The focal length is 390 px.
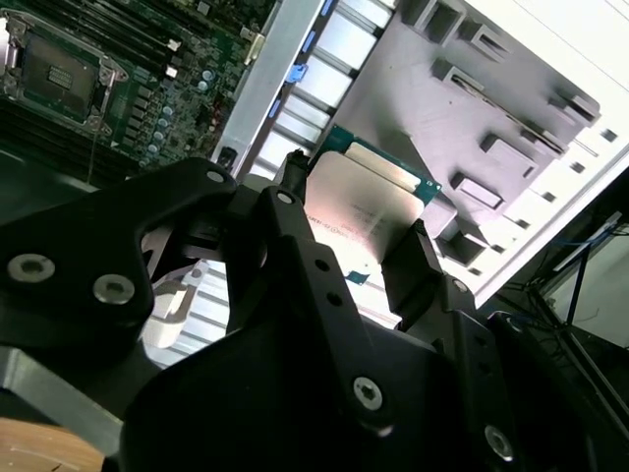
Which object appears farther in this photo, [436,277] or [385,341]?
[436,277]

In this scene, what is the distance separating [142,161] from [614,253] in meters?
1.507

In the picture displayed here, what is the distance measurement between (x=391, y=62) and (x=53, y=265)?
0.335 metres

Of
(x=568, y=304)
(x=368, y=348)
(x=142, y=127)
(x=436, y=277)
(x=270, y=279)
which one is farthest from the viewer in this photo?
(x=568, y=304)

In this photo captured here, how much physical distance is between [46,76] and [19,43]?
28mm

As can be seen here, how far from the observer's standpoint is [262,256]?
0.109 metres

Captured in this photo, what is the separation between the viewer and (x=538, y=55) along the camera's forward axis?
1.113ft

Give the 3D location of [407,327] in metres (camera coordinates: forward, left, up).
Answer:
(0.127, -0.031, -0.031)

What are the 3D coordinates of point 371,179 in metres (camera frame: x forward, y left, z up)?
(0.153, -0.023, 0.021)

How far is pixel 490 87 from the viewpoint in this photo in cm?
35.3

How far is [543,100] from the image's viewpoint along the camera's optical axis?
360 millimetres

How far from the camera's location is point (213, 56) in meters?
0.326

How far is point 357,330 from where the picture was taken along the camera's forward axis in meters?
0.078

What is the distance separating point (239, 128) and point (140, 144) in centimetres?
19.7

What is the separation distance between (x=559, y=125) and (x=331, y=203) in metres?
0.333

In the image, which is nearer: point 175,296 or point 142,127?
point 175,296

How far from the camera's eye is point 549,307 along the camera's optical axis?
1335 mm

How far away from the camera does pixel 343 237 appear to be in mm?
155

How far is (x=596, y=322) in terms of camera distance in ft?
4.897

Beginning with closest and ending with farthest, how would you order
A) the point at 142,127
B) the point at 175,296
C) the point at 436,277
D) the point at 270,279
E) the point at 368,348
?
the point at 368,348
the point at 270,279
the point at 436,277
the point at 175,296
the point at 142,127

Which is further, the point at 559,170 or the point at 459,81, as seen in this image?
the point at 559,170

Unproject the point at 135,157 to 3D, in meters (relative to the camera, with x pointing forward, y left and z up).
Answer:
(0.368, 0.169, 0.071)
